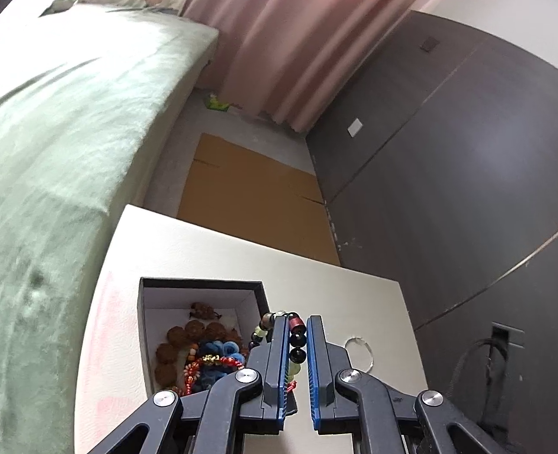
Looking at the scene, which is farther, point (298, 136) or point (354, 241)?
point (298, 136)

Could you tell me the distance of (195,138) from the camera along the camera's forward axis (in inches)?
45.12

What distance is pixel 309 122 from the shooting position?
62.44 inches

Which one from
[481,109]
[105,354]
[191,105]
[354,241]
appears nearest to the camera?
[105,354]

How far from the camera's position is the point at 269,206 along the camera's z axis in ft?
3.583

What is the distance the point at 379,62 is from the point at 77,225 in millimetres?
1544

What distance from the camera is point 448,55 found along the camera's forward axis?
0.785m

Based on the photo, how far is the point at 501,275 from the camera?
0.493m

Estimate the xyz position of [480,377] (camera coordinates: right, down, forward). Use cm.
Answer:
(50.3, 36.3, 44.4)

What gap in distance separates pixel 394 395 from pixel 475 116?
3.128 feet

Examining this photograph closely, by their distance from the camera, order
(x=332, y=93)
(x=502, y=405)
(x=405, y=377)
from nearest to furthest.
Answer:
(x=502, y=405) < (x=405, y=377) < (x=332, y=93)

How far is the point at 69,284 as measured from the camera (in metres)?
0.182

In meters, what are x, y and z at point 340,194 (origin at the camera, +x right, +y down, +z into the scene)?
(0.286, -0.155, 1.216)

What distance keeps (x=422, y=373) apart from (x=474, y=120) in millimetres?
803

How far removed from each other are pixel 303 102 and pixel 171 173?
0.922m

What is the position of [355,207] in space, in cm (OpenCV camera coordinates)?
(32.1, -8.7, 110.0)

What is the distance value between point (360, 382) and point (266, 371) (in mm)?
30

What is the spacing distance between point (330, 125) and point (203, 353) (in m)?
1.519

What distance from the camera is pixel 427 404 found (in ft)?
0.175

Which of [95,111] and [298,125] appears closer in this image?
[95,111]

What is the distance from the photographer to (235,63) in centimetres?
123.6

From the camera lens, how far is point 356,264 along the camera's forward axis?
994 mm

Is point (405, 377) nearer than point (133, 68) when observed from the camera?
Yes
